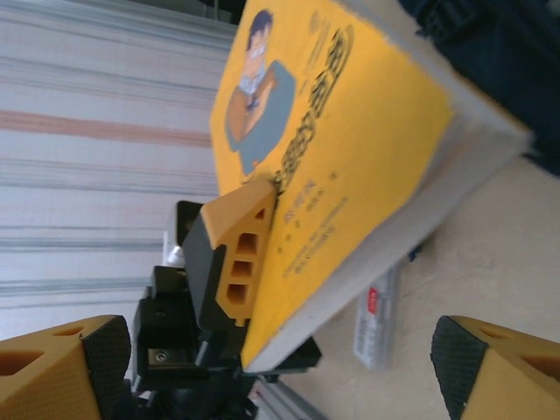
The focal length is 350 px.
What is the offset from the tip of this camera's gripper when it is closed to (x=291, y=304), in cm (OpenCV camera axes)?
(0.5, 0.3, 3.6)

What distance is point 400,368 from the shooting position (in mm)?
309

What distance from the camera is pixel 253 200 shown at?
0.515 ft

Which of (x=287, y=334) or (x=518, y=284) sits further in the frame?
(x=518, y=284)

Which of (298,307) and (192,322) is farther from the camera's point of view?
(192,322)

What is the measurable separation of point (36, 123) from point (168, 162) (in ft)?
0.782

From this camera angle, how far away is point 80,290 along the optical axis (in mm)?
615

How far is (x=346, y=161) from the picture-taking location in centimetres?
11.5

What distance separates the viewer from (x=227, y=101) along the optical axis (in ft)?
0.824

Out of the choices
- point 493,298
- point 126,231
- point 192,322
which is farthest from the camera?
point 126,231

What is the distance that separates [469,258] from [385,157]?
189 millimetres

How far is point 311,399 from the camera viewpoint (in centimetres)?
47.3

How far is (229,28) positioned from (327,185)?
0.775 meters

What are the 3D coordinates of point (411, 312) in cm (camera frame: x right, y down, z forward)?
(11.6, 9.1, 29.8)

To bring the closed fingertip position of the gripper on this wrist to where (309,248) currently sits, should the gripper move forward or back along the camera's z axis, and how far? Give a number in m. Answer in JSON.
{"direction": "forward", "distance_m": 0.033}

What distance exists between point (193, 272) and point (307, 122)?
8.7cm

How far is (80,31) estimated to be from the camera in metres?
0.665

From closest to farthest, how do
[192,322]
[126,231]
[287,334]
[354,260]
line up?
[354,260], [287,334], [192,322], [126,231]

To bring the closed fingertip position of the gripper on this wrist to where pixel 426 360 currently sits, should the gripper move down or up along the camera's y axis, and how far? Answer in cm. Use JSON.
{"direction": "down", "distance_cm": 9.1}

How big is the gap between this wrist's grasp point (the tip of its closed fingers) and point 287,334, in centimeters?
5.0

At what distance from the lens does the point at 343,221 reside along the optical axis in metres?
0.112

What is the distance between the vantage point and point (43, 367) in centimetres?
6.5

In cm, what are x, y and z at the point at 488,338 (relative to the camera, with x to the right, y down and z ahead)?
(4.7, 2.9, 7.6)

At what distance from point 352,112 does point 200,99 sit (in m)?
0.681

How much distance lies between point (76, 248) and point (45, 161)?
167 millimetres

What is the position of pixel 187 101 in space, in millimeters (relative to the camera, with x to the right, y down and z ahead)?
(-191, -226, 727)
